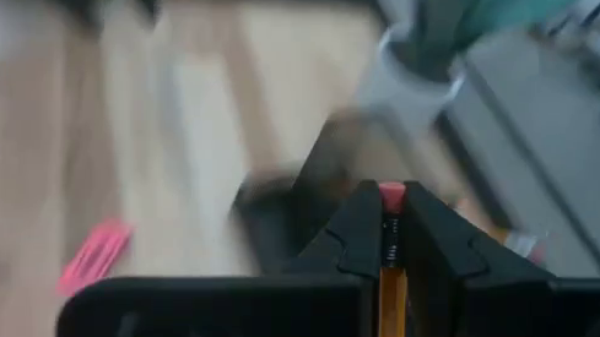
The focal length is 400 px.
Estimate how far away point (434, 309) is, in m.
0.07
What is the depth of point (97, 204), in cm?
27.3
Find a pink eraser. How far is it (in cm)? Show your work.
Location: (88, 266)
Edge pixels: (80, 248), (108, 269)
Size in pixels = sqrt((108 - 80)**2 + (269 - 248)**2) = 35 px
Real size ~ 2.1 cm
Depth = focal length * real size / size in pixels = 400 * 2.1 / 35 = 24.0 cm
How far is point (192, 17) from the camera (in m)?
0.41
